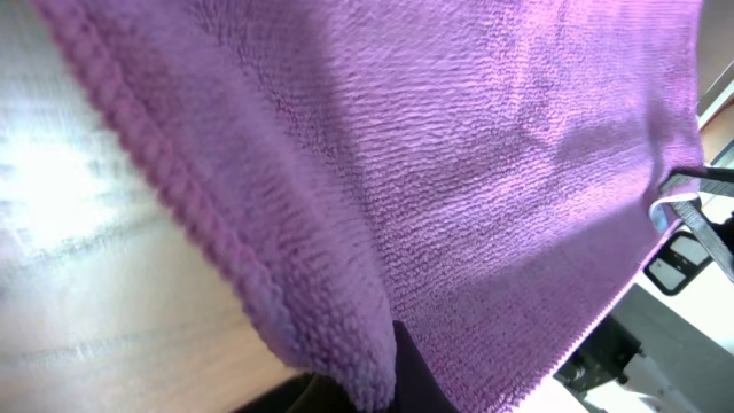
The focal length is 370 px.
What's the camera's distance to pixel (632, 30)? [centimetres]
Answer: 20.8 cm, roughly.
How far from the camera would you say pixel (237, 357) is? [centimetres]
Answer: Roughly 21.2 cm.
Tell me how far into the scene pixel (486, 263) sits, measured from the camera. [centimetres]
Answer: 14.5 cm or so.
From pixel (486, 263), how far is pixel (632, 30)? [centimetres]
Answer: Looks like 17.1 cm.
